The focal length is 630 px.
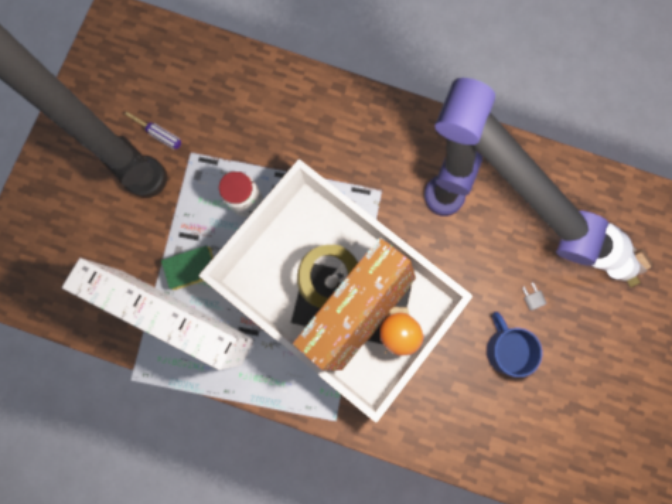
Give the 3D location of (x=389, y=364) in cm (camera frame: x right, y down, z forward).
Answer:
(9.9, 20.6, 116.9)

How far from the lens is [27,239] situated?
123.1 cm

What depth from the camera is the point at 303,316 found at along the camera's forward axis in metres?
1.155

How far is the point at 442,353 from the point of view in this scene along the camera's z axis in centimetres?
117.1

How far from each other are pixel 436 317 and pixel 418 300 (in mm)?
46

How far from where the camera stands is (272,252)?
3.959ft

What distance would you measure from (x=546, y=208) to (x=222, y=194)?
0.549 m

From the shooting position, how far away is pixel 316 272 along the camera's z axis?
45.88 inches

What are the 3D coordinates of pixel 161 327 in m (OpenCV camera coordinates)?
(-0.269, 0.117, 1.012)

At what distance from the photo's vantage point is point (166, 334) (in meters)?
1.011

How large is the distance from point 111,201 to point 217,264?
29.3cm

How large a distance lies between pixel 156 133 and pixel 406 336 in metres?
0.617

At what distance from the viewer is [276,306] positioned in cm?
119.2

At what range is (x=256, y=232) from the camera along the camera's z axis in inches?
46.04

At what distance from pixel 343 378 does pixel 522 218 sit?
1.493 feet

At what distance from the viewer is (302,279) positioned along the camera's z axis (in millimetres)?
1094

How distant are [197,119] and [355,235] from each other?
38.7cm

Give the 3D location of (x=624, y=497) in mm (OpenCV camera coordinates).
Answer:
(515, 438, 1123)
